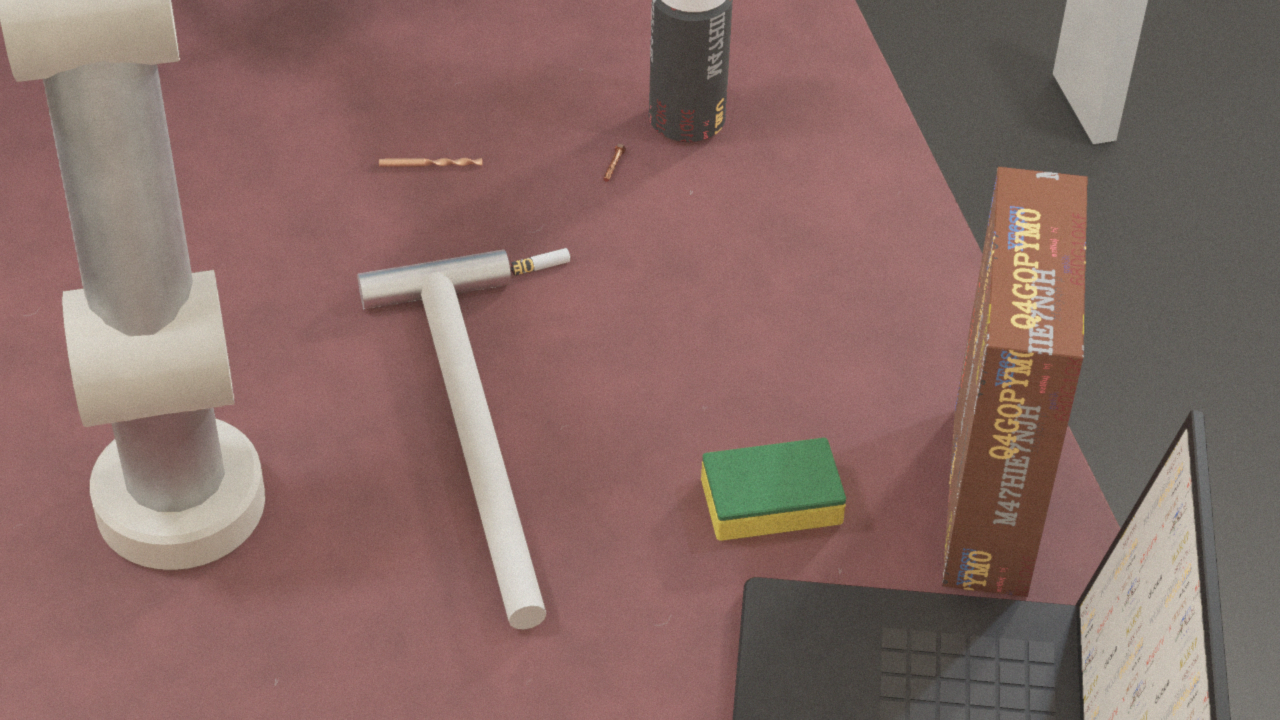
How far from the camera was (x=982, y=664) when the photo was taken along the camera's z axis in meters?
1.50

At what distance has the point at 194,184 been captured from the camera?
1812mm

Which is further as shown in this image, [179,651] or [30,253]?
[30,253]

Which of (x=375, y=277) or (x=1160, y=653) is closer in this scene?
(x=1160, y=653)

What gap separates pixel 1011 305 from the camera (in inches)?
55.51

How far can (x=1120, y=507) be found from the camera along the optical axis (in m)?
2.82

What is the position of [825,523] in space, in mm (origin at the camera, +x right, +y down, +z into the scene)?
(126, 111, 1589)

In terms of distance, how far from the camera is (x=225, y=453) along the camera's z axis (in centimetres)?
158.3

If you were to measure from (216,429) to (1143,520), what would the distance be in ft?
1.97

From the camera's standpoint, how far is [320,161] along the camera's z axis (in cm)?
183.2

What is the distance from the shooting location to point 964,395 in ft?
5.14

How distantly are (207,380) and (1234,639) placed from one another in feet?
5.23

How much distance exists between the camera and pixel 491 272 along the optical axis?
1723 millimetres

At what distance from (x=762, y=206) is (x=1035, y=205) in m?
0.37

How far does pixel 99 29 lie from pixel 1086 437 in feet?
5.94

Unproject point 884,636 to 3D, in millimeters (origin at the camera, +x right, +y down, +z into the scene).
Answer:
(159, 180, 1516)

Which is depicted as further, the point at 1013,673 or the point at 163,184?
the point at 1013,673

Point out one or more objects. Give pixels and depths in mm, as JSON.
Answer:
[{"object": "sponge", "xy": [772, 488], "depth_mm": 1579}, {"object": "hammer", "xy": [469, 407], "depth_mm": 1627}]
